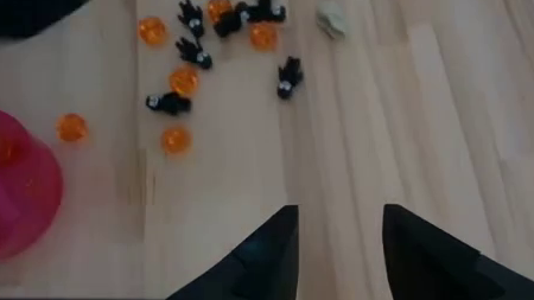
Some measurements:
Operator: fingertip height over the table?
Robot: I'd estimate 7.3 inches.
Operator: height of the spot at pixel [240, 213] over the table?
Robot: It's 0.0 inches up.
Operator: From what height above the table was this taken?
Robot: The camera is at 11.6 inches.
